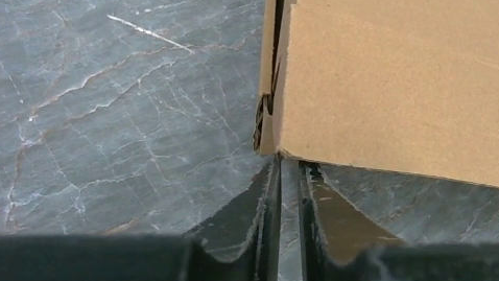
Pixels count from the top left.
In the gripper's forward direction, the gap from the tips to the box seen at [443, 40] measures 6 cm.
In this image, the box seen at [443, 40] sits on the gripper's right.
